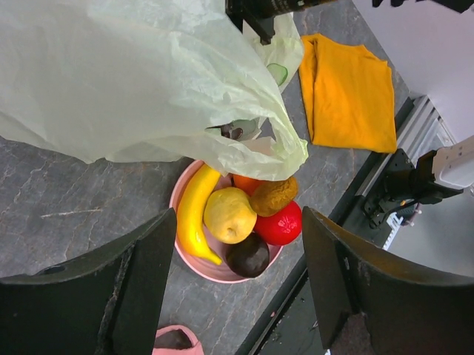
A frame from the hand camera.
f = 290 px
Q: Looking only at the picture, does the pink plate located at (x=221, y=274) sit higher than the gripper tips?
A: no
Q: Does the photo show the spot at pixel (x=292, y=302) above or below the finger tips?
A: below
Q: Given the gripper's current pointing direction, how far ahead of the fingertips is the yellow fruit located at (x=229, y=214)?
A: 127 millimetres
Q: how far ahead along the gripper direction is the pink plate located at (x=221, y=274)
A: 81 millimetres
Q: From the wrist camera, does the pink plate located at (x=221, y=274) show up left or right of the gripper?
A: left
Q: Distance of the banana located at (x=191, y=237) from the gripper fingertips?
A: 258 millimetres
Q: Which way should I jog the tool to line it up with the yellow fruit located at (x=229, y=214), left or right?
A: left
